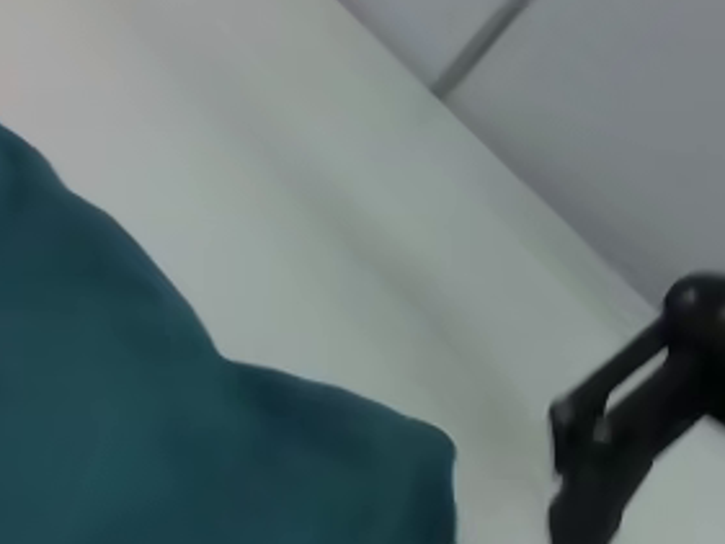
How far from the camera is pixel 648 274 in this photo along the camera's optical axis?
2.838 feet

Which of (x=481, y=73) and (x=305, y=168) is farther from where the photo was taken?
(x=481, y=73)

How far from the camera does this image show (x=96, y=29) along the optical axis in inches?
24.44

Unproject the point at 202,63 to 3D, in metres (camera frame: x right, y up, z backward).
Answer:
(-0.067, 0.088, -0.669)

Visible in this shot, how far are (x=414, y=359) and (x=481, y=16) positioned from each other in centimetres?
33.5

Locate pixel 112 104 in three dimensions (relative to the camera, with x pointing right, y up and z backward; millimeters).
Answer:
(-91, 61, -577)

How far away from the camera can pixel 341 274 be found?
0.599 m

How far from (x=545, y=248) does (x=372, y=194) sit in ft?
0.466

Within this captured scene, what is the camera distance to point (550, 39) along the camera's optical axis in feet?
2.814

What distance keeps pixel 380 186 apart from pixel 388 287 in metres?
0.093

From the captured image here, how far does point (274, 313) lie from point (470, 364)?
110mm

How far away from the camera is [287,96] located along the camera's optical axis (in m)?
0.710

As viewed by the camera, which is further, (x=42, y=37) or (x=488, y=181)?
(x=488, y=181)

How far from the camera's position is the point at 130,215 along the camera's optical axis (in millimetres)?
520

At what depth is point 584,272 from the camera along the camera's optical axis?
808mm

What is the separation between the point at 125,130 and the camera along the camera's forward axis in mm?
568

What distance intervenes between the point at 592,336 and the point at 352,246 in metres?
0.162

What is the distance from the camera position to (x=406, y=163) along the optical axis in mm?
752

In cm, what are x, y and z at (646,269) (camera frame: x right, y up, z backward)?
(15.5, 0.1, -86.5)

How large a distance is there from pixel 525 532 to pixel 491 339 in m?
0.132
